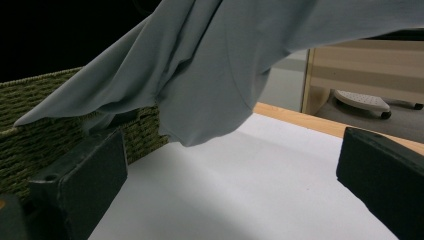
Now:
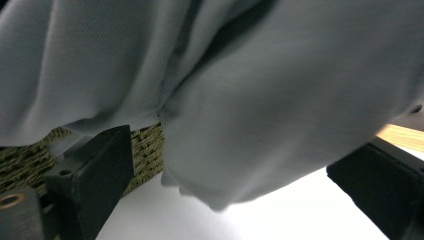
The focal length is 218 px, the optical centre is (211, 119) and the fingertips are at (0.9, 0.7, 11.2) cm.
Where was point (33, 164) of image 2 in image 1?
[72, 134]
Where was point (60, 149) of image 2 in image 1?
[88, 126]
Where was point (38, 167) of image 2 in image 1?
[74, 137]
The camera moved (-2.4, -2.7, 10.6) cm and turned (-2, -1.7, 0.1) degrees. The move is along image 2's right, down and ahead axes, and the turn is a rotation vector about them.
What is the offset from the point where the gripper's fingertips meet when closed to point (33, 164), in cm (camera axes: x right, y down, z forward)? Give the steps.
In image 1: (72, 134)
Lens distortion: small
With the camera's turn undone = (72, 134) rotated by (2, 1.7, -0.1) degrees = (81, 126)
Parallax in x = 81 - 33 = 48 px
Pixels from centre = 81 - 211 = -130 px
Depth = (focal length · move right - pixels from centre · move ahead) / parallax = (218 · (-2.4) - (-130) · 10.6) / 48 = (-523.2 - (-1378)) / 48 = 854.8 / 48 = 17.8 cm
Right of the camera ≈ -14.7 cm
Down from the camera ≈ 3.7 cm
Offset = (right, down, depth) - fingertips = (-14.7, 3.7, 17.8) - (0.9, 0.7, 11.2) = (-15.6, 3.0, 6.6) cm
If I closed now, would that point be between the fingertips? no
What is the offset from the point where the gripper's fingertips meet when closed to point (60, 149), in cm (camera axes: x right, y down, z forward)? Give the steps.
In image 1: (88, 126)
Lens distortion: small
With the camera's turn undone = (88, 126) rotated by (2, 1.7, -0.1) degrees = (96, 119)
Parallax in x = 96 - 60 = 36 px
Pixels from centre = 96 - 211 = -115 px
Depth = (focal length · move right - pixels from centre · move ahead) / parallax = (218 · (-2.4) - (-115) · 10.6) / 36 = (-523.2 - (-1219)) / 36 = 695.8 / 36 = 19.3 cm
Right of the camera ≈ -13.5 cm
Down from the camera ≈ 2.7 cm
Offset = (right, down, depth) - fingertips = (-13.5, 2.7, 19.3) - (0.9, 0.7, 11.2) = (-14.4, 2.0, 8.1) cm
If I closed now, would that point be between the fingertips? no
